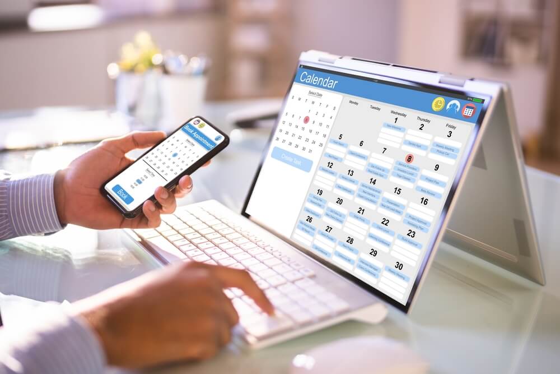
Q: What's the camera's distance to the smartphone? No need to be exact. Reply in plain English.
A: The camera is 91 centimeters from the smartphone.
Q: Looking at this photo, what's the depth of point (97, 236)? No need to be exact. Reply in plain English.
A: Looks like 90 centimeters.
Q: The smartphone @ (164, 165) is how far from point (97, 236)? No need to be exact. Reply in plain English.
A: Just about 10 centimeters.
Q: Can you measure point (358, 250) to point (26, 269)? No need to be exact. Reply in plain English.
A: Close to 32 centimeters.
